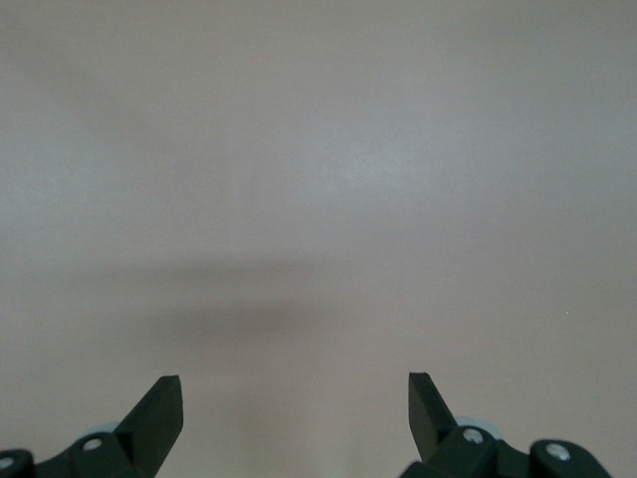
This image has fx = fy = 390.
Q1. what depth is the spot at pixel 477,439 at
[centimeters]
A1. 10.2 centimetres

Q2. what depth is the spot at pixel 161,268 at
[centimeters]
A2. 64.1 centimetres

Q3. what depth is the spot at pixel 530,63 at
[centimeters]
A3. 61.4 centimetres

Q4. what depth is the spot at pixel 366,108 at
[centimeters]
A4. 62.0 centimetres

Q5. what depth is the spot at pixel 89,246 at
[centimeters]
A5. 63.6 centimetres

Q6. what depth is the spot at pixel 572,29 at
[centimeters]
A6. 60.9 centimetres

